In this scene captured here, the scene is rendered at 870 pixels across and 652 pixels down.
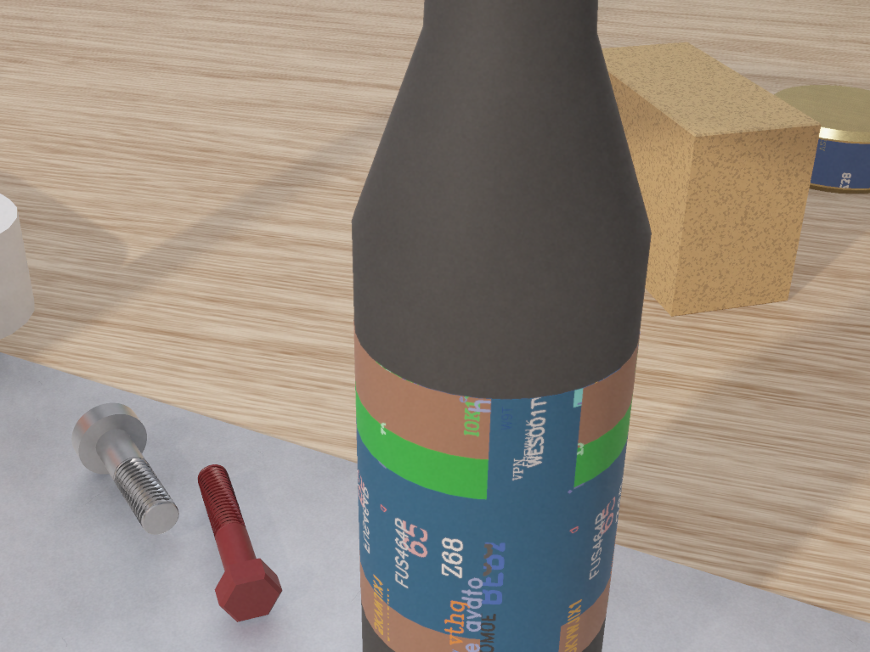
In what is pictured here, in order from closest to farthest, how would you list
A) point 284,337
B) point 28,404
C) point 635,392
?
point 28,404 → point 635,392 → point 284,337

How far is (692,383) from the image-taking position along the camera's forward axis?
0.45 metres

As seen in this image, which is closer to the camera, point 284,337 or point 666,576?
point 666,576

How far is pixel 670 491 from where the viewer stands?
1.291 feet

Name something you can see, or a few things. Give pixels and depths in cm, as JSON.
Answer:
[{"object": "bolt", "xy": [243, 571], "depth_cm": 32.0}]

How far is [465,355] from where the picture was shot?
0.21 m

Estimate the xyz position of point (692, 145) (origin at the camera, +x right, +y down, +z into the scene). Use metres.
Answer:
(0.103, -0.072, 0.459)

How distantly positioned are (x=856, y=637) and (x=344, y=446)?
0.594 feet

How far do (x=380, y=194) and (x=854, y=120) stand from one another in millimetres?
468

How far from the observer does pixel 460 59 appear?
7.91 inches

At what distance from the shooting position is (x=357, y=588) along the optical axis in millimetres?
337

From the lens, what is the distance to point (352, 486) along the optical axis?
0.38m

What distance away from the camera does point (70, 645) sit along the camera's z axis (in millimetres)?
316

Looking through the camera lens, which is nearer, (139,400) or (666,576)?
(666,576)

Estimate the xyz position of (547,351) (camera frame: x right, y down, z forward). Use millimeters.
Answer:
(21, 5, 213)

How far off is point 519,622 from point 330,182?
0.41 m

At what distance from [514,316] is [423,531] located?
0.06 m

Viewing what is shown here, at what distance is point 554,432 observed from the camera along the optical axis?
223 mm
